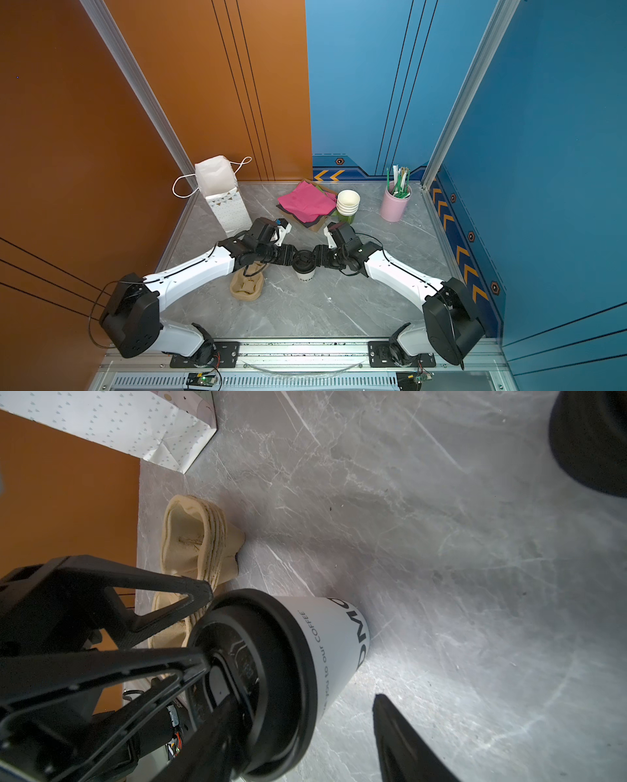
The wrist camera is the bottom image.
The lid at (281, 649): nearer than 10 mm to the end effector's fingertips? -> No
